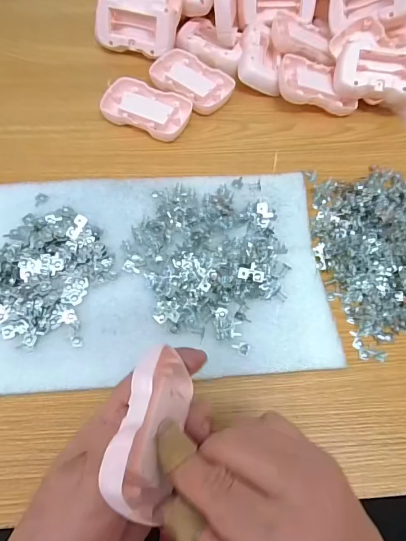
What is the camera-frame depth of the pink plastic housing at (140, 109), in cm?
39.0
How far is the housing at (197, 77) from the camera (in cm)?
40.8
